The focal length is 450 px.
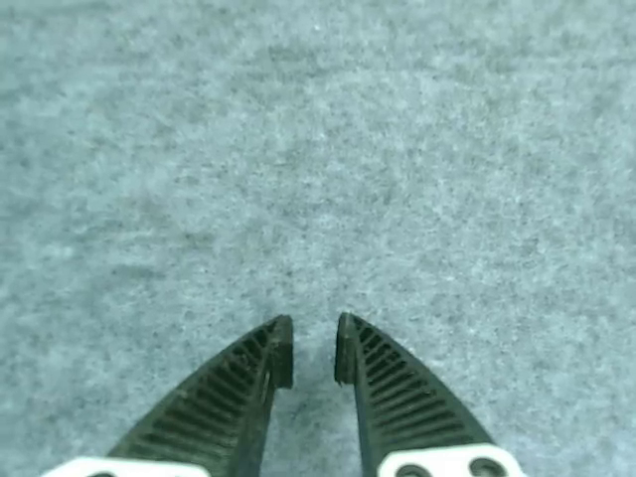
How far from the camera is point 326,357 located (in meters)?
0.162

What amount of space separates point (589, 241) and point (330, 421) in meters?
0.121

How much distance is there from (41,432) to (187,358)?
2.15 inches

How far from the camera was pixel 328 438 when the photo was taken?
0.157m

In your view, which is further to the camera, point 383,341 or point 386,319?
point 386,319

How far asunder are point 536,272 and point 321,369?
9.0 cm

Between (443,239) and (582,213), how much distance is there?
5.7 cm

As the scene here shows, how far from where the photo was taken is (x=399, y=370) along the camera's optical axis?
0.105 meters

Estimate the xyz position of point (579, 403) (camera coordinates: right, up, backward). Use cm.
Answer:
(9.7, -6.0, -16.4)

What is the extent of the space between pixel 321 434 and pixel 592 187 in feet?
0.467

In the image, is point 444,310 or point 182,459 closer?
point 182,459

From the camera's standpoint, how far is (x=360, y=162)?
179 millimetres

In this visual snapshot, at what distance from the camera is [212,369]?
10.5 cm

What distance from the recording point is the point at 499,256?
0.569 ft

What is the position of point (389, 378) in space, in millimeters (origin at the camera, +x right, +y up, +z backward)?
(17, -31, -102)

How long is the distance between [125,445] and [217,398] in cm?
1.9

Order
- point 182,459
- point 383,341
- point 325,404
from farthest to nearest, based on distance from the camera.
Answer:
point 325,404, point 383,341, point 182,459

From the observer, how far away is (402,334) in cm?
16.5

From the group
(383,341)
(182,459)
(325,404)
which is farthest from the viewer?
(325,404)

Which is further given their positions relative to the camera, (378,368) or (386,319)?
(386,319)

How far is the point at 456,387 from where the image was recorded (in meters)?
0.162

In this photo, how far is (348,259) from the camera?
0.171 m

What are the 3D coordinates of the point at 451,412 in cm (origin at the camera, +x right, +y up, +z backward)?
(2.7, -3.5, -9.1)
